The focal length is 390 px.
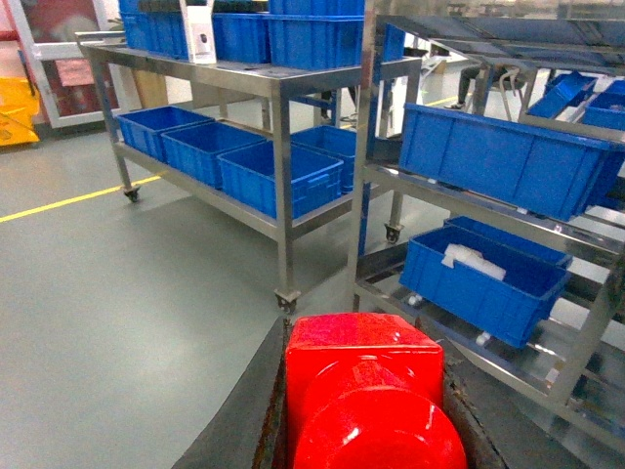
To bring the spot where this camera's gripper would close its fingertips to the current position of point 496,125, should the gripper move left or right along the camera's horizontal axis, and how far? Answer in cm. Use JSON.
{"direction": "right", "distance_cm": 39.4}

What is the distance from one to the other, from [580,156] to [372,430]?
0.924 metres

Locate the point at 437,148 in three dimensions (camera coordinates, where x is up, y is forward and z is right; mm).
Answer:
(250, 1018, 310)

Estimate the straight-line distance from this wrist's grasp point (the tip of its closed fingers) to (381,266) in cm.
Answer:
138.5

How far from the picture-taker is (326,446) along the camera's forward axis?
0.064 metres

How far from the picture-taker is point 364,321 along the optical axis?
9.4cm

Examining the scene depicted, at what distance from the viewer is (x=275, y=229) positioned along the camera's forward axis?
1420mm

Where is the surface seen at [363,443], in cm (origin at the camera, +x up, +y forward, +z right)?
(-3.2, 6.2, 0.7)

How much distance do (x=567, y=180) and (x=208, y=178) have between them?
52.76 inches

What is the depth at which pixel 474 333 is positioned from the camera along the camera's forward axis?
1.270 metres

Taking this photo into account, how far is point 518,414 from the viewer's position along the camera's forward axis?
67 millimetres

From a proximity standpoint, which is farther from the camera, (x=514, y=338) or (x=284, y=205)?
(x=284, y=205)

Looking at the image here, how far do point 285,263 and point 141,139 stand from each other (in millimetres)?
1168

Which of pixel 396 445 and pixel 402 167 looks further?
pixel 402 167

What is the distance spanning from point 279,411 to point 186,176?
1.876 m

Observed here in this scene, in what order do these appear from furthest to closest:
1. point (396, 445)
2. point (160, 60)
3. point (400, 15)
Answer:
point (160, 60) → point (400, 15) → point (396, 445)

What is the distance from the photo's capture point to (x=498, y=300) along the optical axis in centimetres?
110.2

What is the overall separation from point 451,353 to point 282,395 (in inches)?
1.39

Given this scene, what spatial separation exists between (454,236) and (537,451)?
1.514 metres

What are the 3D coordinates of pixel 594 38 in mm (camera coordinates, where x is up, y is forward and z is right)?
(414, 786, 557)

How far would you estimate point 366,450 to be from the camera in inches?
2.45

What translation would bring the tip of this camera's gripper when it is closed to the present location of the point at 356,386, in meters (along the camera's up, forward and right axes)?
(-0.003, -0.031, -0.002)

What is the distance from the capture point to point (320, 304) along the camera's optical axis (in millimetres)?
1663

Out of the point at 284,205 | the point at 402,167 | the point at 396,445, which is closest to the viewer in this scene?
the point at 396,445

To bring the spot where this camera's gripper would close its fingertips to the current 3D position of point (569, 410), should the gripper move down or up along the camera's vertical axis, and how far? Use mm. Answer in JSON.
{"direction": "down", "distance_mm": 377}

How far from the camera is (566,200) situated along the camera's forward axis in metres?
0.833

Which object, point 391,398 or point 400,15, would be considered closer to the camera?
point 391,398
